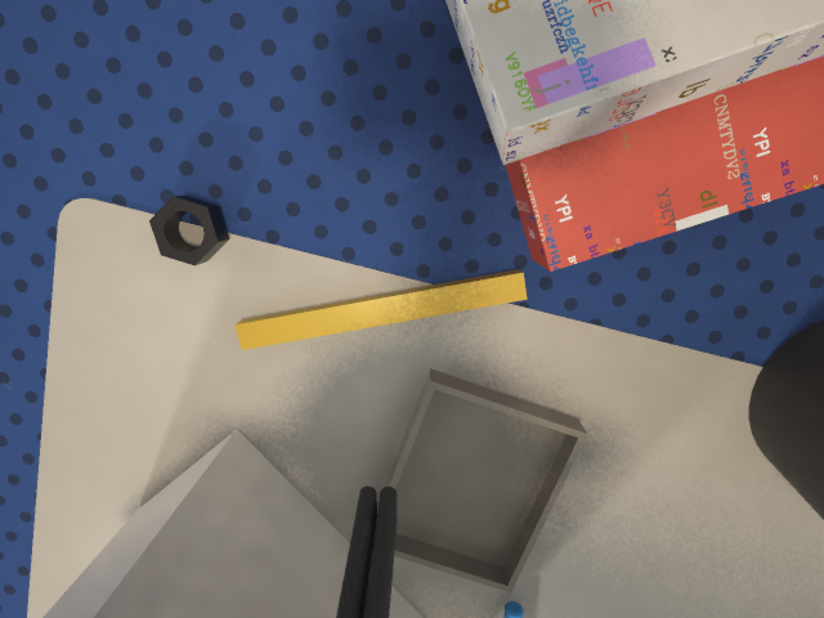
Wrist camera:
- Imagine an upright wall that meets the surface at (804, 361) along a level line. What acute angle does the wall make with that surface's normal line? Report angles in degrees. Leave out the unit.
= 83
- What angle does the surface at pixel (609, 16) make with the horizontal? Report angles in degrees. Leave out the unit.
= 21
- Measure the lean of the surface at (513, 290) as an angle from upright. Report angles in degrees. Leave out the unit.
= 90
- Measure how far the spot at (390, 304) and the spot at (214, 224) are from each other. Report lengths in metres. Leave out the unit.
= 0.061
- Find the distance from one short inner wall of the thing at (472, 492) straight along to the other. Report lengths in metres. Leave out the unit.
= 0.064
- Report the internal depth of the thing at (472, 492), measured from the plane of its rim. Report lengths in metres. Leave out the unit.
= 0.009
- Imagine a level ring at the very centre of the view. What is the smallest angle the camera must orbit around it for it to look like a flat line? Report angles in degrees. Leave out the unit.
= 76
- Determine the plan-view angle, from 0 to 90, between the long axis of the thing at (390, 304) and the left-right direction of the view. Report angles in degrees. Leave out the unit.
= 11
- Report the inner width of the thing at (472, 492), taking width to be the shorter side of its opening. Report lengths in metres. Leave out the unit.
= 0.052
